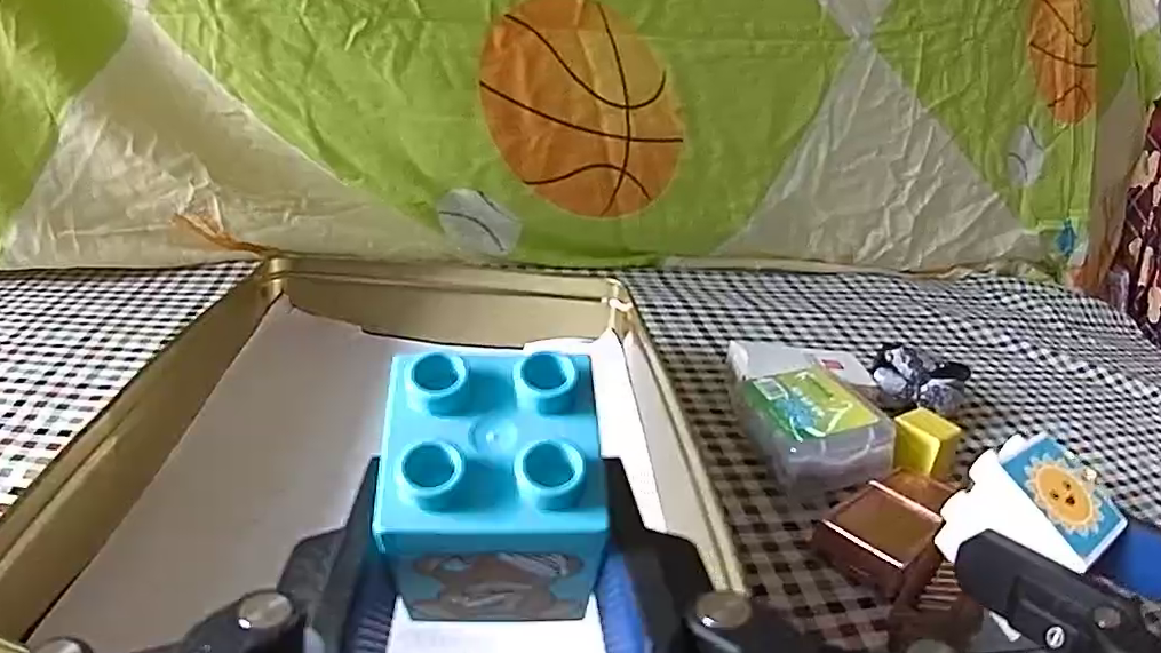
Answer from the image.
Prompt: For a 0.8 inches opening, is the blue brick seen at (491,498) narrow enough? (yes/no)
Response: No.

Prompt: Depth to the blue brick seen at (491,498), please. [inches] Digits only.
Response: 3.5

